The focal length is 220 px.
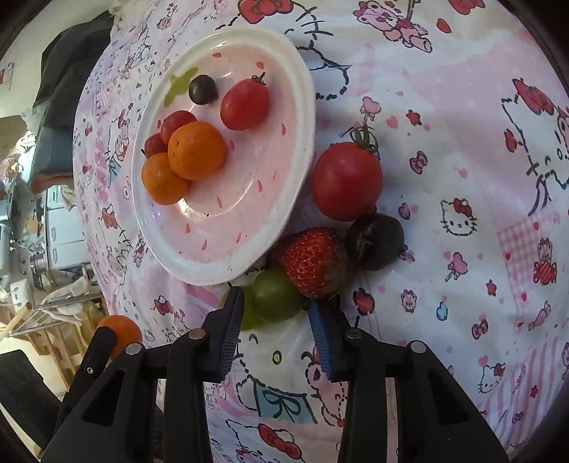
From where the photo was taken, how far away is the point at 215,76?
0.457 feet

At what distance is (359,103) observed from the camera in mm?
82

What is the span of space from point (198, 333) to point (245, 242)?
64mm

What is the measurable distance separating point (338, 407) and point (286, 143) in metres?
0.158

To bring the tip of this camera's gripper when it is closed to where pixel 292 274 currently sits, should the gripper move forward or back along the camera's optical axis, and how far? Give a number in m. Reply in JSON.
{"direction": "back", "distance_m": 0.028}

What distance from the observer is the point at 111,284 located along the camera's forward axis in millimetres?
315

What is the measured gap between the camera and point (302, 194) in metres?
0.106

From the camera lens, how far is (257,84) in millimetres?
108

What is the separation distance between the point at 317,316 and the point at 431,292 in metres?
0.054

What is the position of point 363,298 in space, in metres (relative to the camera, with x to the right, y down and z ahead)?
(0.043, 0.030, 0.098)

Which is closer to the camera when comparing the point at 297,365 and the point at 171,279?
the point at 297,365

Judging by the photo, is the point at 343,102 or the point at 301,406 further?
the point at 301,406

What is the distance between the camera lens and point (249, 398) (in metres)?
0.132

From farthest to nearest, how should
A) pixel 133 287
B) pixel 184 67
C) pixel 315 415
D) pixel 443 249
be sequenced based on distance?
pixel 133 287 > pixel 184 67 > pixel 315 415 > pixel 443 249

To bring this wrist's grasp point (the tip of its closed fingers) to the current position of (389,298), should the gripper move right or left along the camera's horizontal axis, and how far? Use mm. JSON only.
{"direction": "right", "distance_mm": 53}

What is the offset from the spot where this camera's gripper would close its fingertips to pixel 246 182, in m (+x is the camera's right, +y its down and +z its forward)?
(-0.021, -0.073, 0.013)

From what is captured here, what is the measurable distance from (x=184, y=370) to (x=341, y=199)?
85 millimetres

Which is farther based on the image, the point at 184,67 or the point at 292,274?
the point at 184,67

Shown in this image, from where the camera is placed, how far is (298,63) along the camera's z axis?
0.278 feet

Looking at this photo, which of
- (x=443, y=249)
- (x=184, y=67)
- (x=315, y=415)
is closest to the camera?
(x=443, y=249)

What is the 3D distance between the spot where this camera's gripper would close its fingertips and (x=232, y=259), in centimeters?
3.5

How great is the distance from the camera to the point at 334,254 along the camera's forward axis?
0.297 ft

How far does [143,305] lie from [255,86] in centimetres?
25.7

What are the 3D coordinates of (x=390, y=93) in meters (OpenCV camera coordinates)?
(0.051, -0.064, 0.072)

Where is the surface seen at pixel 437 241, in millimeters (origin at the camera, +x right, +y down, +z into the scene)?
(71, 2, 77)

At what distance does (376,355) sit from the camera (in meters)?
0.063

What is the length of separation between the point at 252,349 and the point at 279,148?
133mm
